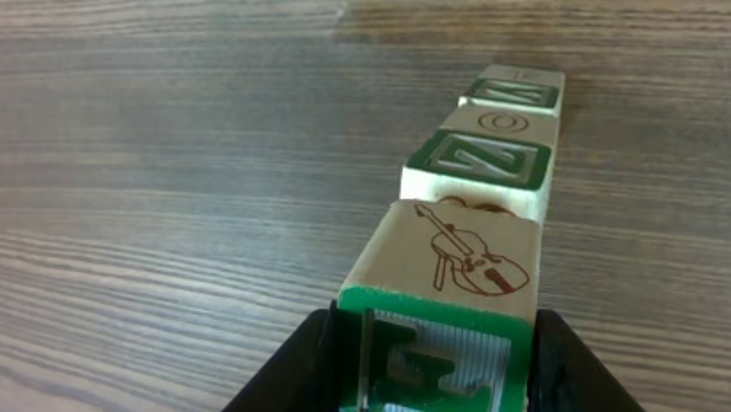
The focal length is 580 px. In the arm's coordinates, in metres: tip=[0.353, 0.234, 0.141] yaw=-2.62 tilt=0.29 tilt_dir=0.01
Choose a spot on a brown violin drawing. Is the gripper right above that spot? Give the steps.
Brown violin drawing: at (487, 272)
Spot straight below the gripper: (435, 337)
Offset right in the picture ≈ 0.007 m
Offset up in the picture ≈ 0.011 m
Picture right, in the arm's axes = (cos(yaw), sin(yaw)) = (cos(-2.62), sin(-2.62)) = (-0.867, -0.498)
Picture up, in the arm's axes = (-sin(yaw), cos(yaw)) = (0.498, -0.867)
Move = offset right · picture right + offset up · picture up = 0.007 · (-0.867, -0.498) + 0.011 · (0.498, -0.867) = (-0.001, -0.013) m
Goal = tip + move = (0.353, 0.234) + (-0.001, -0.013) = (0.352, 0.221) m
Length of the move = √((-0.001)² + (-0.013)²) = 0.013 m
Lined up (within 0.02 m)? 0.013 < 0.02, so yes
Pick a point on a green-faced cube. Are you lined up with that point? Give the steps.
Green-faced cube: at (439, 286)
Spot straight below the gripper: (435, 337)
Offset right in the picture ≈ 0.001 m
Offset up in the picture ≈ 0.011 m
Picture right, in the arm's axes = (cos(yaw), sin(yaw)) = (cos(-2.62), sin(-2.62)) = (-0.867, -0.498)
Picture up, in the arm's axes = (-sin(yaw), cos(yaw)) = (0.498, -0.867)
Move = offset right · picture right + offset up · picture up = 0.001 · (-0.867, -0.498) + 0.011 · (0.498, -0.867) = (0.005, -0.010) m
Goal = tip + move = (0.353, 0.234) + (0.005, -0.010) = (0.358, 0.224) m
Length of the move = √(0.005² + (-0.010)²) = 0.011 m
Lined up (within 0.02 m)? 0.011 < 0.02, so yes
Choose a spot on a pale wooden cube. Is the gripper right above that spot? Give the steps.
Pale wooden cube: at (510, 86)
Spot straight below the gripper: (435, 337)
Offset right in the picture ≈ -0.005 m (as if seen from straight overhead; perspective puts the point's pixel right of the landing spot)
Offset up in the picture ≈ 0.018 m
Picture right, in the arm's axes = (cos(yaw), sin(yaw)) = (cos(-2.62), sin(-2.62)) = (-0.867, -0.498)
Picture up, in the arm's axes = (-sin(yaw), cos(yaw)) = (0.498, -0.867)
Move = offset right · picture right + offset up · picture up = -0.005 · (-0.867, -0.498) + 0.018 · (0.498, -0.867) = (0.013, -0.013) m
Goal = tip + move = (0.353, 0.234) + (0.013, -0.013) = (0.366, 0.221) m
Length of the move = √(0.013² + (-0.013)²) = 0.018 m
Lined up (within 0.02 m)? 0.018 < 0.02, so yes
